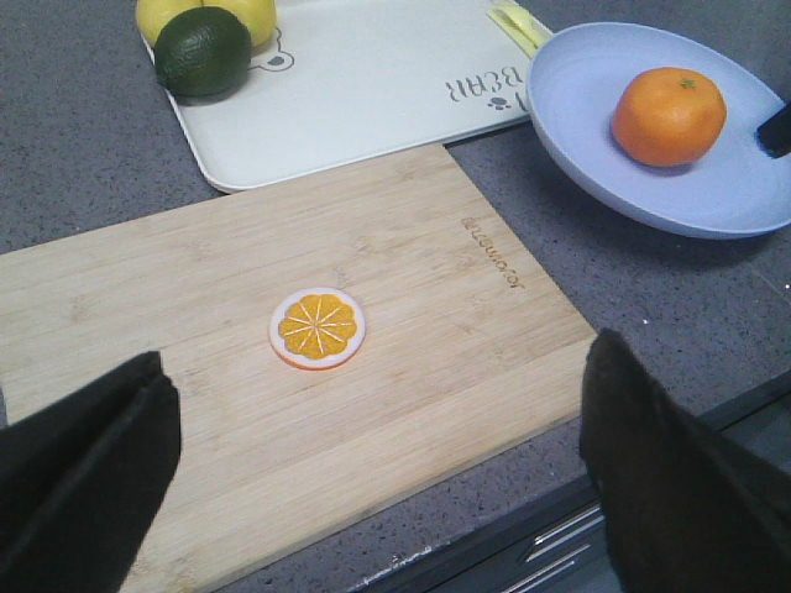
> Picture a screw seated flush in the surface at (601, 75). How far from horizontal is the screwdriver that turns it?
65°
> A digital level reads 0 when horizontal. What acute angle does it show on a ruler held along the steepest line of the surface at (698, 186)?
2°
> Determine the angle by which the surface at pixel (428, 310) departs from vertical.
88°
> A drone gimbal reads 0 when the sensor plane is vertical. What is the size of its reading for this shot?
52°
